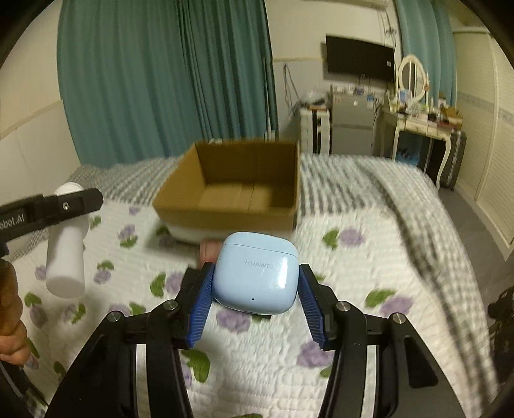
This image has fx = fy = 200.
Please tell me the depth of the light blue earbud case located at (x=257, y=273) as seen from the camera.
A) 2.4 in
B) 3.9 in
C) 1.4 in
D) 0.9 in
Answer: B)
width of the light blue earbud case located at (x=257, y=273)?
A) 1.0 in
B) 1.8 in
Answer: B)
